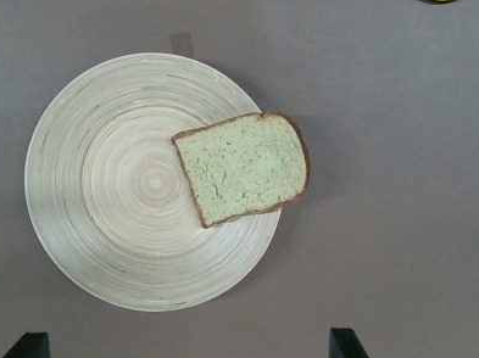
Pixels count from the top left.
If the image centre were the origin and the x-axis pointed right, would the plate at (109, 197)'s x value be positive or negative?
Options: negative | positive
negative
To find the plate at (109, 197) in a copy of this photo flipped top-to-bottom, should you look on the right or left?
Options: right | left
left
